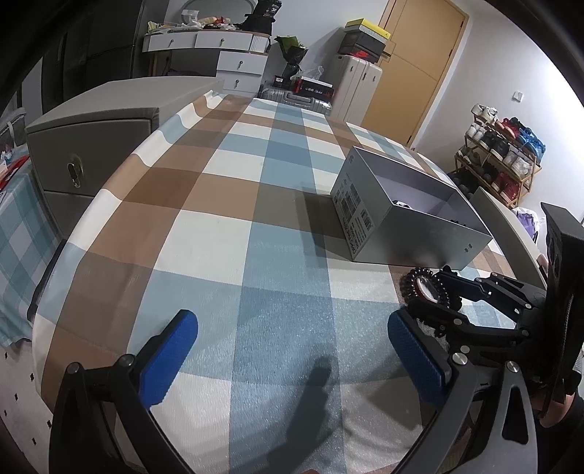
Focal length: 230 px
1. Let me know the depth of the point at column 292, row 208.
Roughly 8.3 inches from the viewpoint.
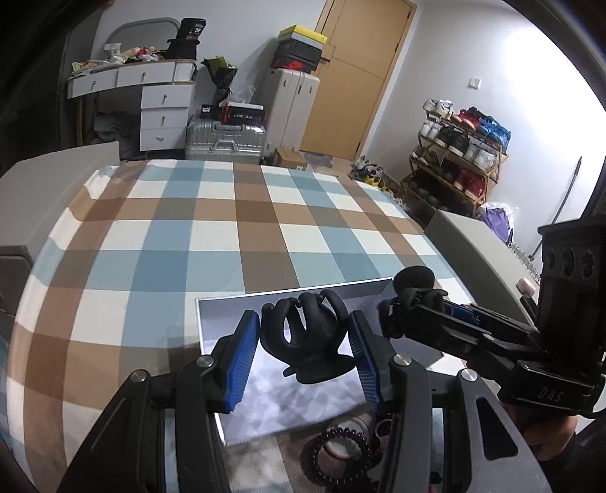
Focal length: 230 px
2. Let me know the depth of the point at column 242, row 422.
Roughly 5.6 inches from the viewpoint.
